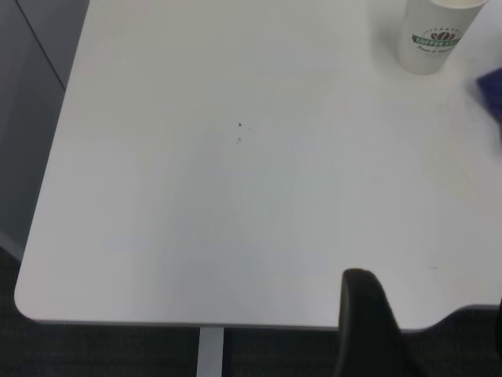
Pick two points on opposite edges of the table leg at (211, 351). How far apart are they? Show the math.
Real size ≈ 5.8 cm
Opposite edges: (198, 351), (222, 352)
Size in pixels = √((222 − 198)² + (352 − 351)²) = 24 px
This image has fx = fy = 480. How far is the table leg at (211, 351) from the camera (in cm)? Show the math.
Depth = focal length × real size ÷ size in pixels = 480 × 5.8 ÷ 24 = 116.0 cm
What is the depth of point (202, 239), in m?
0.51
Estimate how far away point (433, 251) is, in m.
0.50
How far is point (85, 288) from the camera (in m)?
0.49
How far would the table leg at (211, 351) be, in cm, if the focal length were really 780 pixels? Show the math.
Depth = focal length × real size ÷ size in pixels = 780 × 5.8 ÷ 24 = 188.5 cm
